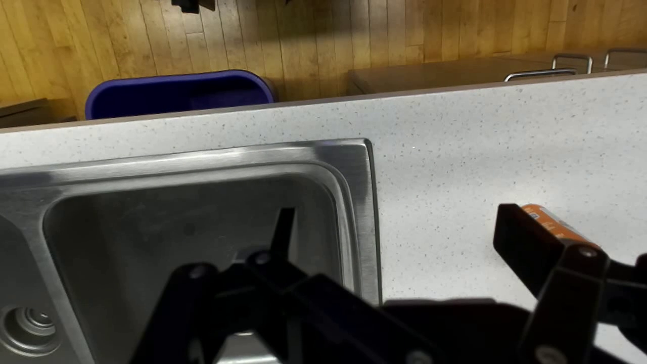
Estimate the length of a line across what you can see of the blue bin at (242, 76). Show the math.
True size: about 38.2 cm
Edges: (85, 101), (267, 84)
Apparent size = sqrt((267 - 85)^2 + (101 - 84)^2) = 183 px
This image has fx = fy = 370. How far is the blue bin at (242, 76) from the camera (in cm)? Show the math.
Depth = focal length * true size / apparent size = 370 * 38.2 / 183 = 77.2 cm
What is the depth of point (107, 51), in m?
1.294
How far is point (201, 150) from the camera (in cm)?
42.6
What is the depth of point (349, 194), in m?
0.443
